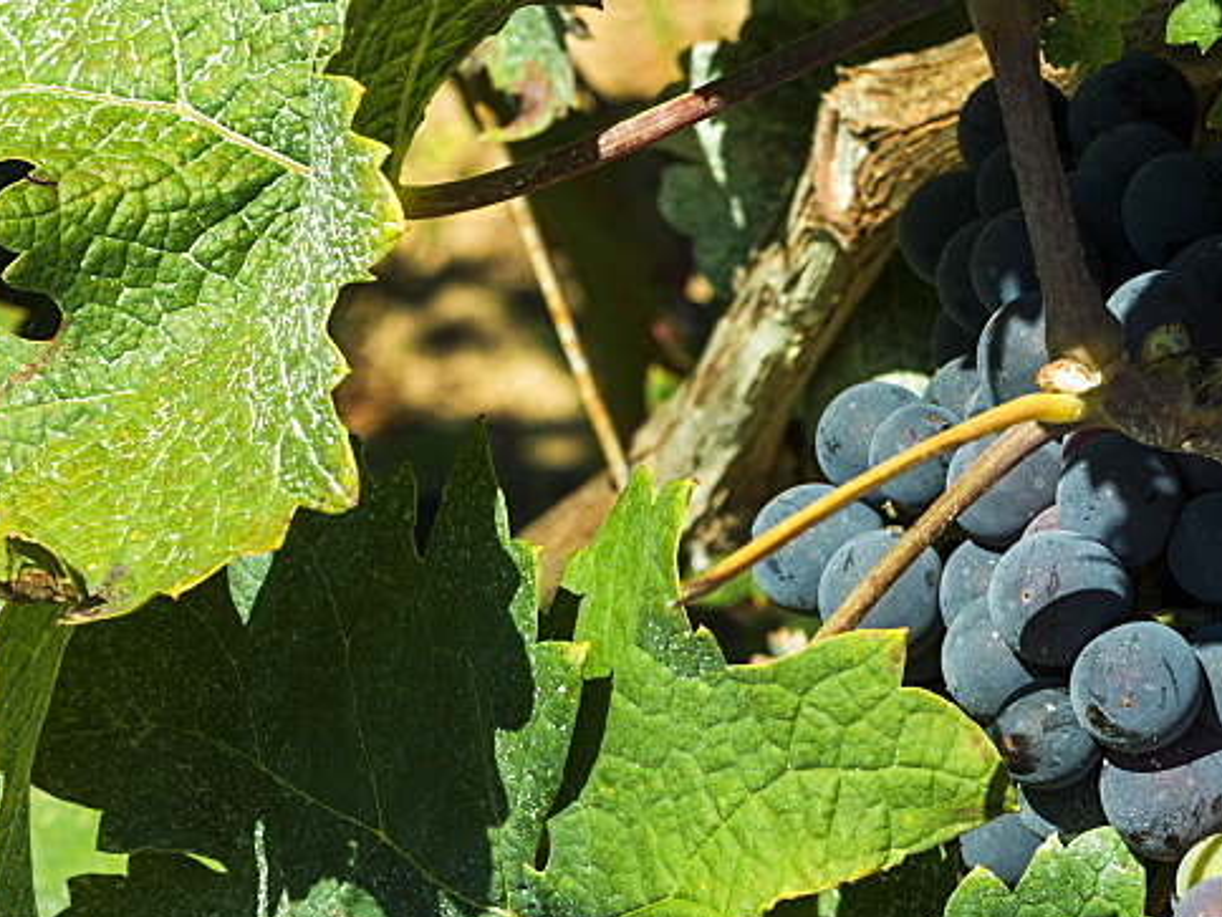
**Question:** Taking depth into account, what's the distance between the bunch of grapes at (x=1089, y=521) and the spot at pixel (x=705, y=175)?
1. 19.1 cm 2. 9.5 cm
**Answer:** 1. 19.1 cm

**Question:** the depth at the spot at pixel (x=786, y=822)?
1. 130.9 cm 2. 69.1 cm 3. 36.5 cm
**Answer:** 3. 36.5 cm

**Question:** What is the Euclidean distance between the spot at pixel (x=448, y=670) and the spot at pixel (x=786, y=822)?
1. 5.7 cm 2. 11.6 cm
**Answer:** 1. 5.7 cm

